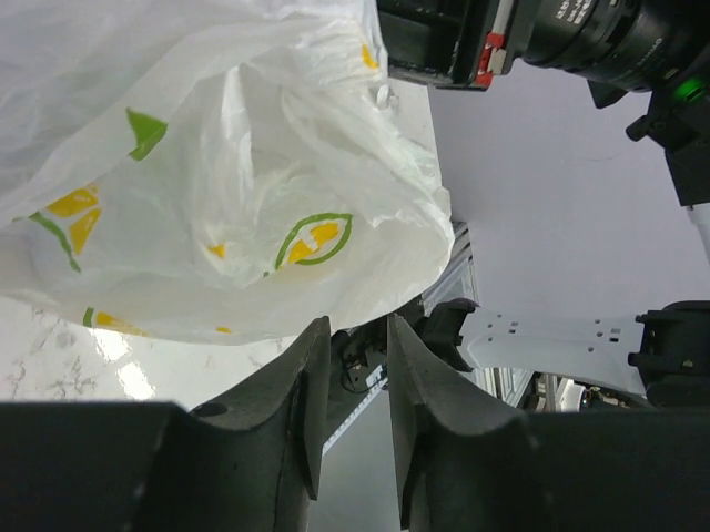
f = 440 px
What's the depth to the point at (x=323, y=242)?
24 centimeters

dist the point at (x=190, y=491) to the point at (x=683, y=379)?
44 centimeters

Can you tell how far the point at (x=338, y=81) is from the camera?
15 centimeters

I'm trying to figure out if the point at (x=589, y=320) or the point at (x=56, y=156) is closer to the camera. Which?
the point at (x=56, y=156)

